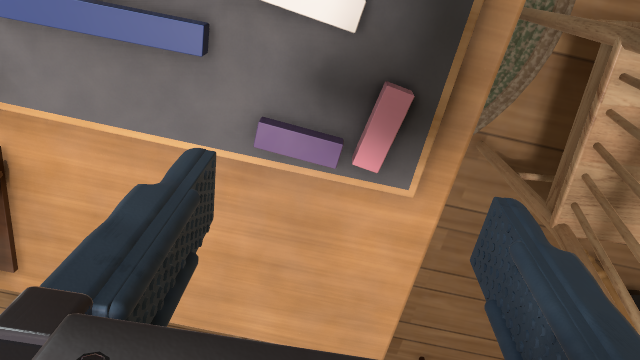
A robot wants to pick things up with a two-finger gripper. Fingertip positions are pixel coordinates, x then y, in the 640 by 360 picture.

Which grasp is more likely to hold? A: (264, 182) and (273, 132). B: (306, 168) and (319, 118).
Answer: B

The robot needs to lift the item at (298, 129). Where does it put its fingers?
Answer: [[293, 164], [305, 116]]

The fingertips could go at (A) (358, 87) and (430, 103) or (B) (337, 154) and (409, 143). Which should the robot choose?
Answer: A

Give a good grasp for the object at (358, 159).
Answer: [[355, 117], [405, 136]]

